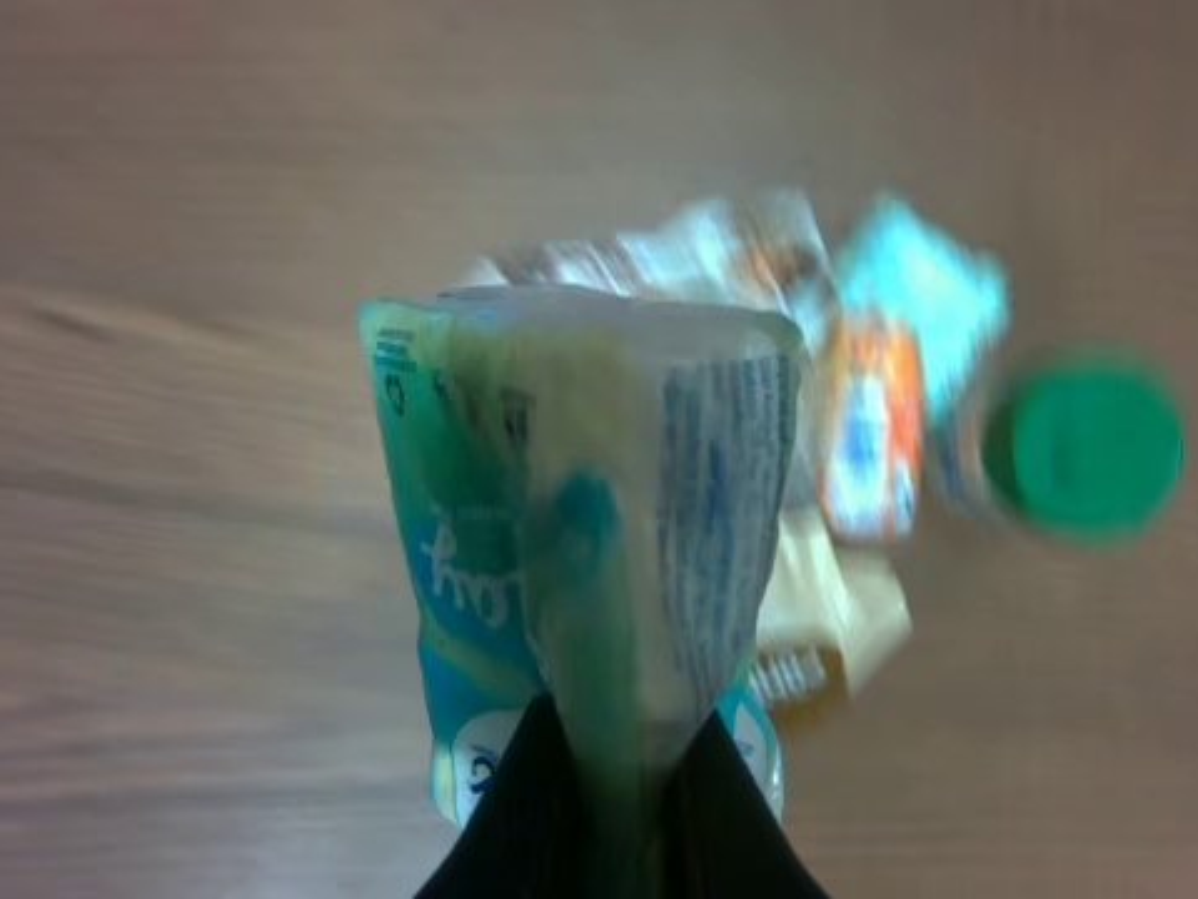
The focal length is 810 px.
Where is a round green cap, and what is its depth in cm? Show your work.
Pixel: (1086, 428)
Edge pixels: (984, 449), (1181, 449)
Span in the image = 1181 - 984 = 197 px
Actual span: about 6.6 cm
Depth = focal length * actual span / span in the image = 810 * 6.6 / 197 = 27.1 cm
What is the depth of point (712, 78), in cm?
34.7
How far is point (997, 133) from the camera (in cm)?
36.0
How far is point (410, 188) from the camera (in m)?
0.34
